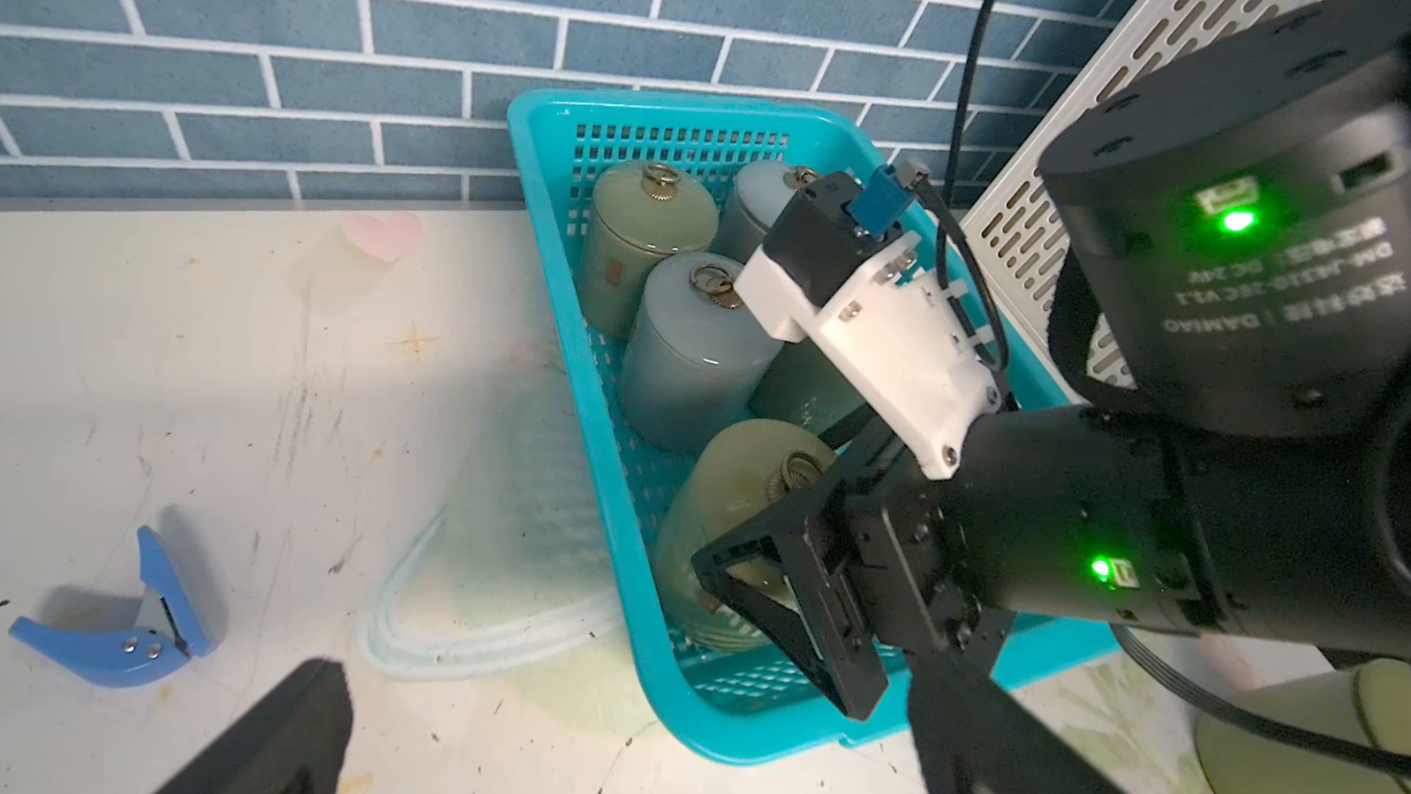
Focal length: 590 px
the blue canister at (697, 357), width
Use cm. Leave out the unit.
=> 7.3
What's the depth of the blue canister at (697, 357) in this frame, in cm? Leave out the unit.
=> 30.5
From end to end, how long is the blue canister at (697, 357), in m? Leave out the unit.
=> 0.112
